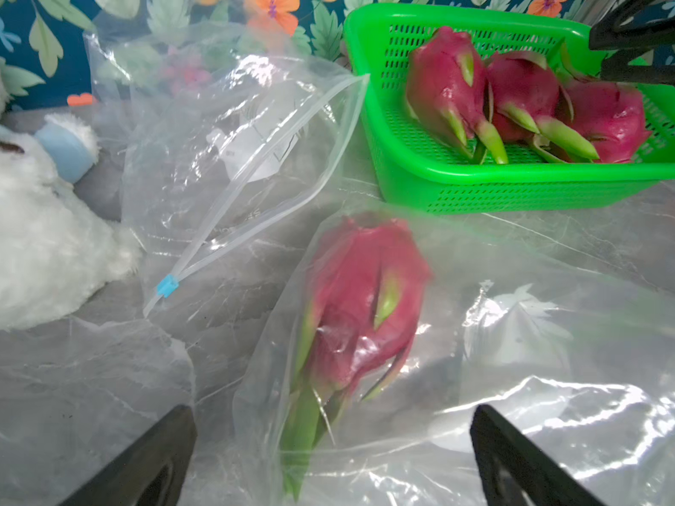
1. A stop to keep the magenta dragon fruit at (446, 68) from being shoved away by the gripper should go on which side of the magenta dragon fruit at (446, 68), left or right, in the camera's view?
right
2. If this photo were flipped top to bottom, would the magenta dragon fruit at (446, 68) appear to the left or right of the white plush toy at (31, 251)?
right
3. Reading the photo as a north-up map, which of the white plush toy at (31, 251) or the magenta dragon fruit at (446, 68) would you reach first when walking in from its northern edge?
the magenta dragon fruit
